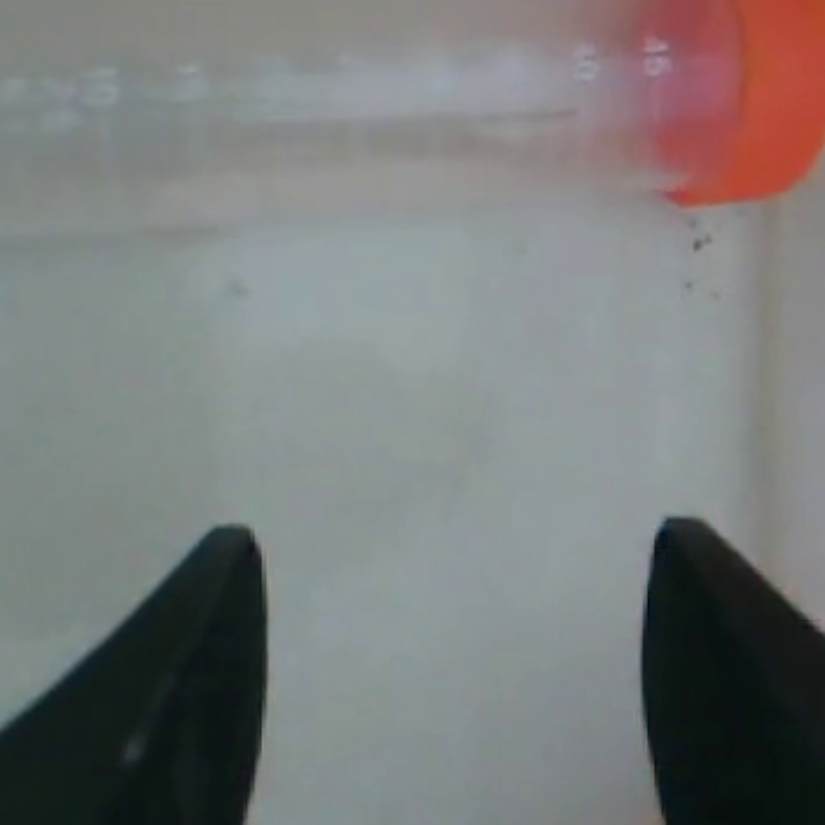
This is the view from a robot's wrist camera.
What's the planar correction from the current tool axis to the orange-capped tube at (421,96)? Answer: 0.4 cm left, then 4.5 cm up
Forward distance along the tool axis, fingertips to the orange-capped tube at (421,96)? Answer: ~4.5 cm
